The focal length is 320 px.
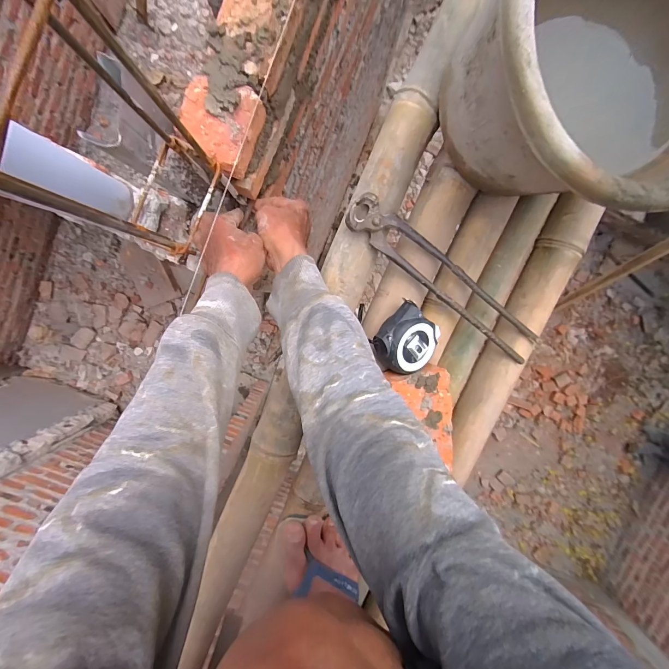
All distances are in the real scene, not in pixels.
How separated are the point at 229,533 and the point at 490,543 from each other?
39.5 centimetres

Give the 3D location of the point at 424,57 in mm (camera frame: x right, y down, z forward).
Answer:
(108, -335, 382)

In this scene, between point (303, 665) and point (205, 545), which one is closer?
point (303, 665)

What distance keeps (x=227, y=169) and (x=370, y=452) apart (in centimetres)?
35.2

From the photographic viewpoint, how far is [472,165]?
0.351 m

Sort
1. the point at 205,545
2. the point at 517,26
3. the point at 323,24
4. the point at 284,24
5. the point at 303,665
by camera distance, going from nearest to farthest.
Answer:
the point at 303,665
the point at 517,26
the point at 205,545
the point at 284,24
the point at 323,24

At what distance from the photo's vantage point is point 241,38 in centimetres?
35.5

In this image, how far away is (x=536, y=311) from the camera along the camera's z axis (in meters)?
0.436

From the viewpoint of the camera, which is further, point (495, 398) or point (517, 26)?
point (495, 398)

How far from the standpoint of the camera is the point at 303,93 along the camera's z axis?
494mm

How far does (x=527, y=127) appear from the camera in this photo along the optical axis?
8.73 inches

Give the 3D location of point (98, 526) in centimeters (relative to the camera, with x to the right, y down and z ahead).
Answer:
(-15.7, 12.8, 21.1)

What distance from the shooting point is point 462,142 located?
1.116ft

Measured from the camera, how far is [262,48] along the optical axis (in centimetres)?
35.8

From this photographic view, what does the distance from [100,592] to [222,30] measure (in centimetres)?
51.8

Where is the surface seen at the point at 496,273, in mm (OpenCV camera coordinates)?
(230, -87, 450)

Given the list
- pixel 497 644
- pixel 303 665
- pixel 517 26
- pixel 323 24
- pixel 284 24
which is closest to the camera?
pixel 303 665

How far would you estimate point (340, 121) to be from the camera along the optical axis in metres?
1.037

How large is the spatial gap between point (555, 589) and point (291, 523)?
0.336 m

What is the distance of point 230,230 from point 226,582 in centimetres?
49.3

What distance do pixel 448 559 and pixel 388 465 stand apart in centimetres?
7.1

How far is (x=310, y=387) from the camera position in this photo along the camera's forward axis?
0.304 m

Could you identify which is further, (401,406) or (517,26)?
(401,406)
